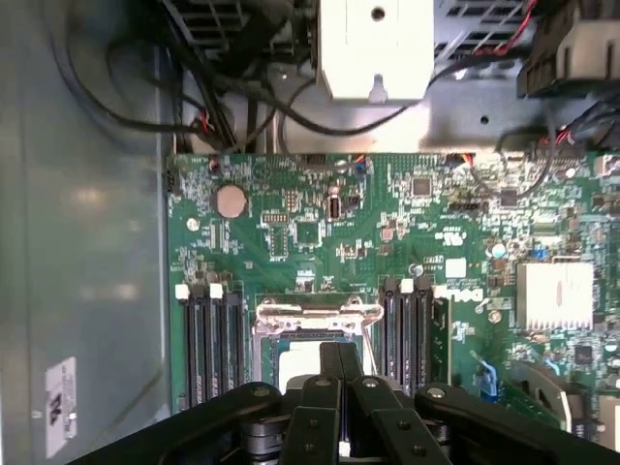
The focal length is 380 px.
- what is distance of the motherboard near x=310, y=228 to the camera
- 24.6 cm
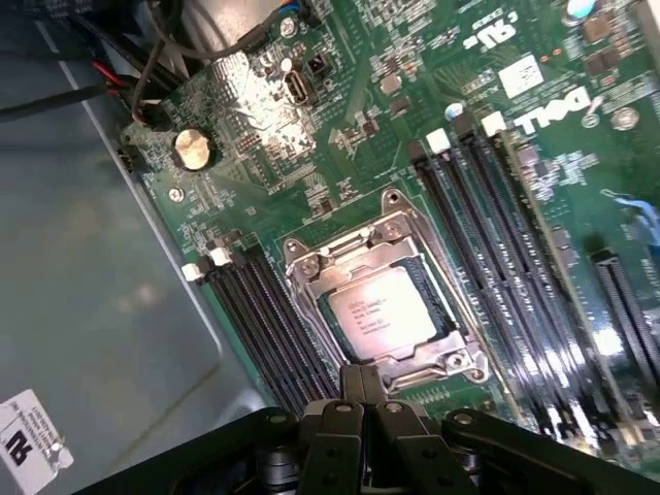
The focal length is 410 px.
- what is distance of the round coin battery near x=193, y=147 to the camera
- 20.3 cm
